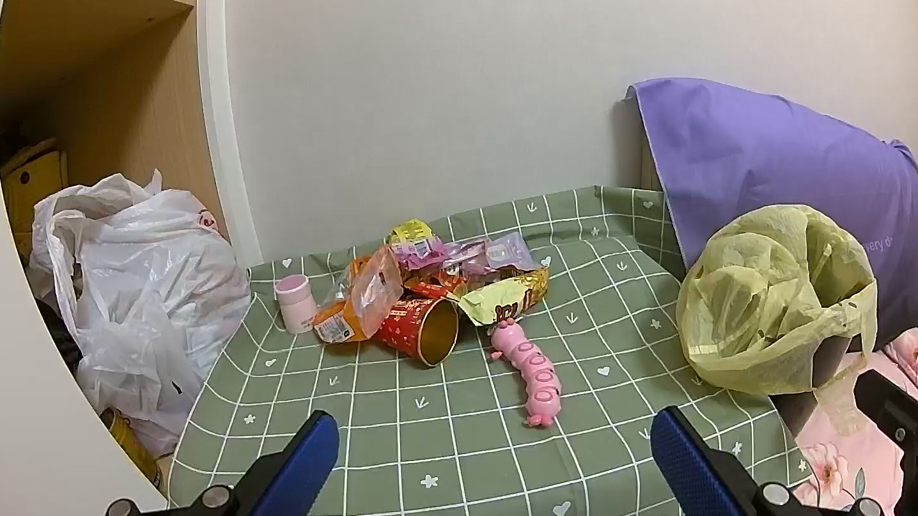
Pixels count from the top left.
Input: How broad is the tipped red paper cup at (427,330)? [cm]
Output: 8 centimeters
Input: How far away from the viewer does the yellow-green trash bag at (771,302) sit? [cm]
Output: 30 centimeters
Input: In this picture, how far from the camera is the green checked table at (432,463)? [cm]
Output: 31 centimeters
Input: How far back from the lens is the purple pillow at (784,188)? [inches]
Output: 19 inches
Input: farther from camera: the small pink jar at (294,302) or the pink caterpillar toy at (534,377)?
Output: The small pink jar
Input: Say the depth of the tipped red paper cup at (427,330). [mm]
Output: 412 millimeters
